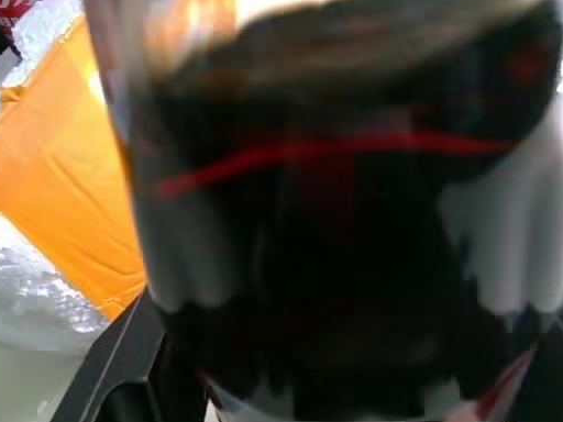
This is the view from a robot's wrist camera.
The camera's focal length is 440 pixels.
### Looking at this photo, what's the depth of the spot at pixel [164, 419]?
6.1 cm.

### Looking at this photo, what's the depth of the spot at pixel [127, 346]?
6.3 cm.

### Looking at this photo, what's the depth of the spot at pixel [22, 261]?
10.6 cm.

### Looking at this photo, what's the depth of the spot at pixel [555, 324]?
6.3 cm.

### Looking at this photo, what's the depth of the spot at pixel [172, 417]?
6.3 cm.

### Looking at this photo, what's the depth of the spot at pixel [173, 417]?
6.3 cm.

